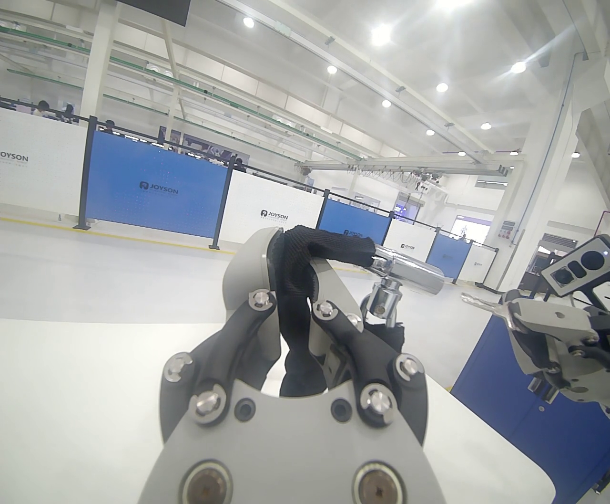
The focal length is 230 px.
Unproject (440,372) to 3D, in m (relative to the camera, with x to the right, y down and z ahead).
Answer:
(1.210, 1.007, 1.852)

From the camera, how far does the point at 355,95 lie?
198.33 inches

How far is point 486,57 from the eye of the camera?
3410 millimetres

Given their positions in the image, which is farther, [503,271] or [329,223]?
[503,271]

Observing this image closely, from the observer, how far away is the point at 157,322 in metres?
1.45

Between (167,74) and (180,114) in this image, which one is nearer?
(167,74)

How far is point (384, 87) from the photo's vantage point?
424.7 centimetres

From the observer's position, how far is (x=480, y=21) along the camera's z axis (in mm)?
2891

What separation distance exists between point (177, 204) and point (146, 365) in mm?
2728

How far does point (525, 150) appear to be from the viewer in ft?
13.24

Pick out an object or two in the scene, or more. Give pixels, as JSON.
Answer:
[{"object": "key", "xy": [478, 302]}, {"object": "lock", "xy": [410, 272]}]

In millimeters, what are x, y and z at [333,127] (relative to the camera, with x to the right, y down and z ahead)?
(1008, -3358, 6092)

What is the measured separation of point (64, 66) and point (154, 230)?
3695 mm

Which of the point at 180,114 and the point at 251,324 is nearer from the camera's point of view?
the point at 251,324

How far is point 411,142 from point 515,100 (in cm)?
241.1

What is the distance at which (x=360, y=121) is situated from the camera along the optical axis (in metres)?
5.73

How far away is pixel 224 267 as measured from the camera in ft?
8.55

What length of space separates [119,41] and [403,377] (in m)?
6.29
